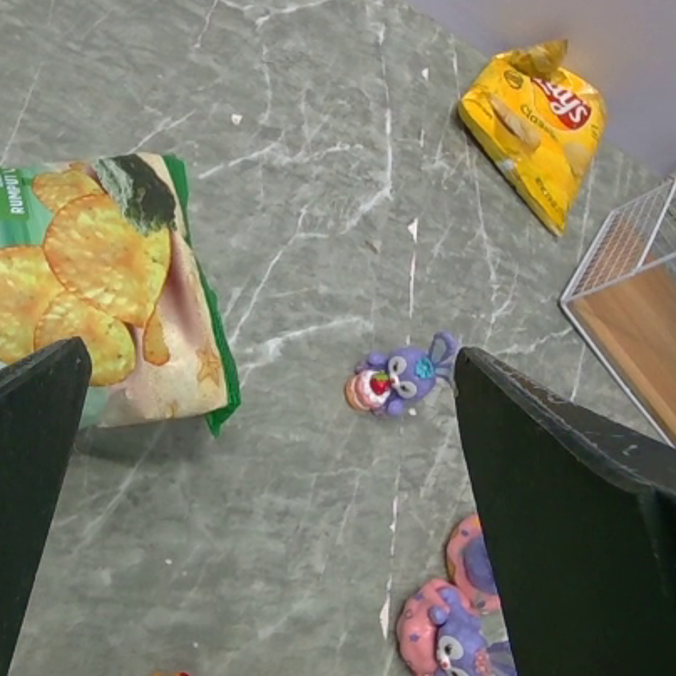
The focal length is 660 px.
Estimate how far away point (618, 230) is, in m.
0.72
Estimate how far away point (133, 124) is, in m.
0.45
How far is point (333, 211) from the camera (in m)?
0.52
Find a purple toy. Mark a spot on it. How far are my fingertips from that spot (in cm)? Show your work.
Where the fingertips would meet: pixel (267, 356), depth ≈ 14.9 cm
Purple toy: pixel (390, 382), depth ≈ 44.2 cm
Forward = object depth - fingertip depth = 44.2 - 14.9 = 29.3 cm
Right of the fingertips ≈ 7.1 cm
Down from the fingertips ≈ 5.2 cm
Total distance = sqrt(forward^2 + right^2 + down^2) = sqrt(29.3^2 + 7.1^2 + 5.2^2) = 30.6 cm
